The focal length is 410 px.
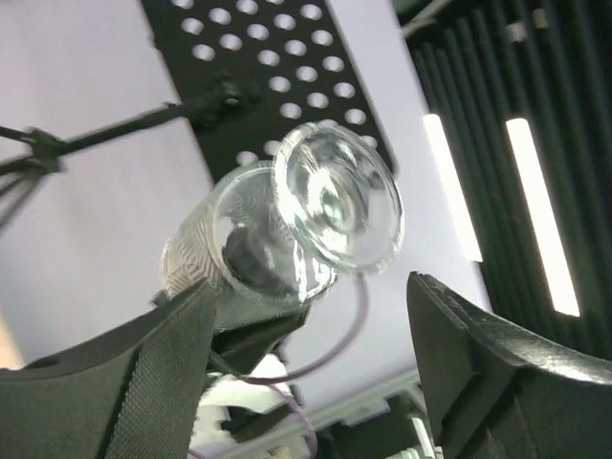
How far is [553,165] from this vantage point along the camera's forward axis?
6.920ft

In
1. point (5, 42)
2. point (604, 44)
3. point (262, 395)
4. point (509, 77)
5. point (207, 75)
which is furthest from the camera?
point (509, 77)

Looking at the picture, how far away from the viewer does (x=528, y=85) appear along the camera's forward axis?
6.955ft

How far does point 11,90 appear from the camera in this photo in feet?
2.567

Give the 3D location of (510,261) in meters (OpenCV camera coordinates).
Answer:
(1.362, 0.214, 2.710)

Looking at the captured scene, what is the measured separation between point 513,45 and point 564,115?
1.466 ft

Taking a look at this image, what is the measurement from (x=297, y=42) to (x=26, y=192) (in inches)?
17.51

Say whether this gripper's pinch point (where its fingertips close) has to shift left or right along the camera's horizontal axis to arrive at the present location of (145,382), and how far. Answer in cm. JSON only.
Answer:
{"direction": "left", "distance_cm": 3.7}

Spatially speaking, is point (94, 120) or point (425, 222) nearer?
point (94, 120)

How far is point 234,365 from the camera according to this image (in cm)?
25.3

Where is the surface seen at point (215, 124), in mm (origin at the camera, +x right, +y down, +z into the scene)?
(-132, -153, 609)

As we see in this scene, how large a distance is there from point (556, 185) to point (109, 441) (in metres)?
2.471

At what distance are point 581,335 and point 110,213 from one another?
8.249 ft

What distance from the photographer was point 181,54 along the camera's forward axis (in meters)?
0.609

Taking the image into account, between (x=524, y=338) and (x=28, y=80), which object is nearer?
(x=524, y=338)

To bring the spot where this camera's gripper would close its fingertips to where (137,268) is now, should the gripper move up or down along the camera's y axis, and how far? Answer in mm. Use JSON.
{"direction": "down", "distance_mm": 59}

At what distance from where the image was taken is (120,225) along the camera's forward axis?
0.827m

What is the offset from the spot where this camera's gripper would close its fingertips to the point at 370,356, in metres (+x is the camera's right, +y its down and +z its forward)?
(0.144, 0.271, 0.792)

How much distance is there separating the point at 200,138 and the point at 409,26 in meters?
2.501

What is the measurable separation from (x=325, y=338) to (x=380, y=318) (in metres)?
0.132

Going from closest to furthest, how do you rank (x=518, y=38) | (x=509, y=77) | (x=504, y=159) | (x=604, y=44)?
1. (x=604, y=44)
2. (x=518, y=38)
3. (x=509, y=77)
4. (x=504, y=159)

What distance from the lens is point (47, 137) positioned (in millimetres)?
538

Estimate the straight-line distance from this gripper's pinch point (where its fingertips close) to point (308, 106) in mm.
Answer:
506

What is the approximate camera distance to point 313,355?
912 mm

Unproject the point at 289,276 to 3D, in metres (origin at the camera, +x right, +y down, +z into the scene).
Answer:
(-0.007, 0.020, 0.178)

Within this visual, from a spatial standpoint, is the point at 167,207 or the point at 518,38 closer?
the point at 167,207

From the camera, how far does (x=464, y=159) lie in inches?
112.78
